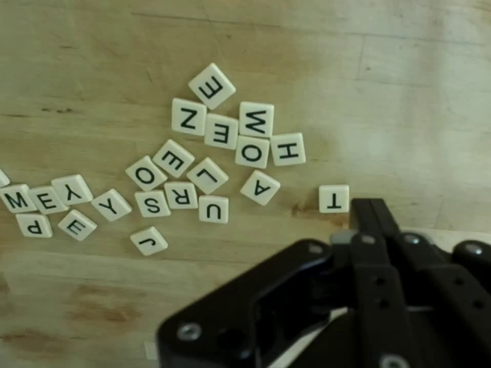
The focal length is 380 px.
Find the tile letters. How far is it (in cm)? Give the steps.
Position in the image: (261, 188)
Opposite edges: (248, 179), (273, 196)
Apparent span = √((273 − 248)² + (196 − 179)²) = 30 px
Physical span ≈ 1.9 cm
Distance = focal length × physical span ÷ apparent span = 380 × 1.9 ÷ 30 = 24.1 cm
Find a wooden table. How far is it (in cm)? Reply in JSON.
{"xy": [454, 128], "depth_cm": 21.2}
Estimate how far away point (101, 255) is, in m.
0.268
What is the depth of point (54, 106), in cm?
21.1
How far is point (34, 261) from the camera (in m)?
0.273
